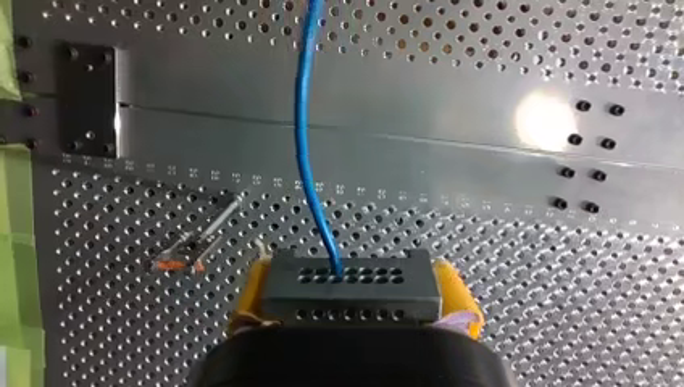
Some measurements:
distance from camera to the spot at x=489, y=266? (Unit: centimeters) About 47.7 centimetres
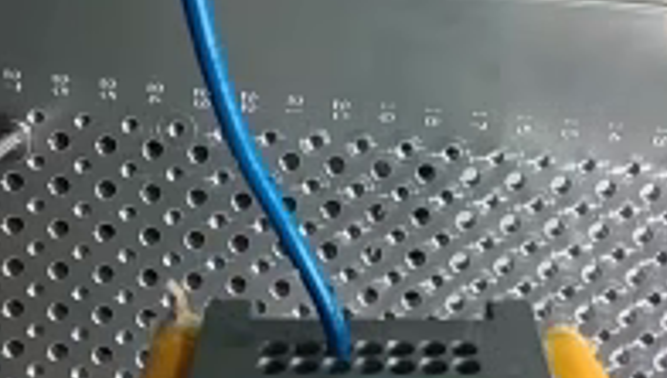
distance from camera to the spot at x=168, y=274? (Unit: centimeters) About 46.4 centimetres
